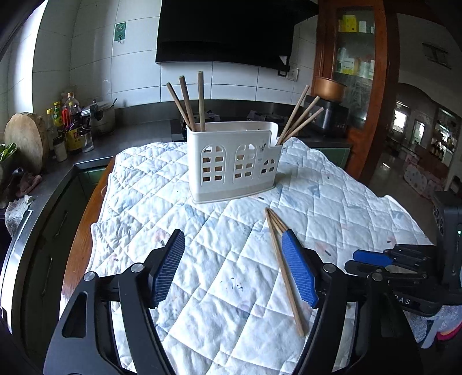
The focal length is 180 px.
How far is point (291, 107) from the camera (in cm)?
126.1
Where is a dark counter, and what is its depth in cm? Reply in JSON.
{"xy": [95, 150], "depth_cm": 60.0}
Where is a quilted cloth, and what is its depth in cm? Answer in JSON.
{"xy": [173, 187], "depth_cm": 38.2}
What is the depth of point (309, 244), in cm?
27.3
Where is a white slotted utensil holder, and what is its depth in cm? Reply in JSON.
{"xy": [234, 161], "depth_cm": 32.1}
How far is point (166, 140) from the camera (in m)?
0.693
